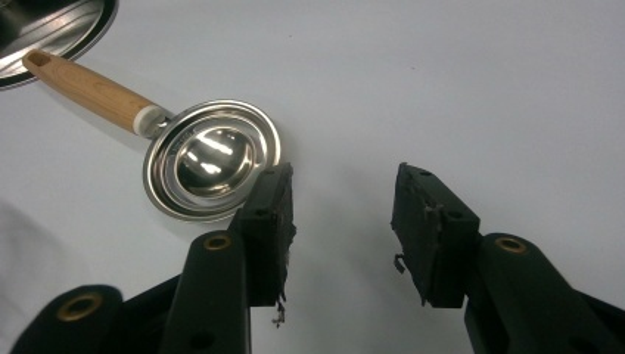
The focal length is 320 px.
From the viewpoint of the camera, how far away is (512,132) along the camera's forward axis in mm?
177

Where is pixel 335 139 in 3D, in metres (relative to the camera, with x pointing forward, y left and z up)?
(0.182, -0.013, 0.021)

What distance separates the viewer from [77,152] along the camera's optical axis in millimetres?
191

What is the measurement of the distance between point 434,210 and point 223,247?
0.163 ft

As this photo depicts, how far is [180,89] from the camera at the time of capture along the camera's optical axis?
21.1 cm

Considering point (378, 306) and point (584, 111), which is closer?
point (378, 306)

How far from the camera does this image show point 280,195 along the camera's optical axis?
0.087 metres

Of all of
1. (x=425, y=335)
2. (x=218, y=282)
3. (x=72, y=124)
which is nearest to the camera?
(x=218, y=282)

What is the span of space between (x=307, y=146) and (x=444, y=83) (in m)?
0.095

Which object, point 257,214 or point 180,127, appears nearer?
point 257,214

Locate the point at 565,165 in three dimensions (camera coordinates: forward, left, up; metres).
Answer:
(0.165, -0.131, 0.005)

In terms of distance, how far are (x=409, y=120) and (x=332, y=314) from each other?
0.114 m

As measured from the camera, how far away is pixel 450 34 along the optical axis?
8.54 inches

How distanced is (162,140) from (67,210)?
6.4cm

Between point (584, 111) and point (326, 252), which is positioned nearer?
point (326, 252)

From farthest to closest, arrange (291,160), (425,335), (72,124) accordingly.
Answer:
(72,124) > (291,160) > (425,335)

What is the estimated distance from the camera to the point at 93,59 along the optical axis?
230 millimetres

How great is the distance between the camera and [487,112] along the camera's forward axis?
184 millimetres

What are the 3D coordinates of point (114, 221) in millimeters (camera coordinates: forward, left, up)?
(168, 104, -24)

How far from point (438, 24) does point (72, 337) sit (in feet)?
0.823

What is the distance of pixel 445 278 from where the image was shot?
0.075 meters

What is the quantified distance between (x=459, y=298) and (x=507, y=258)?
0.059 feet

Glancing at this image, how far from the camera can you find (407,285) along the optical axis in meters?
0.143
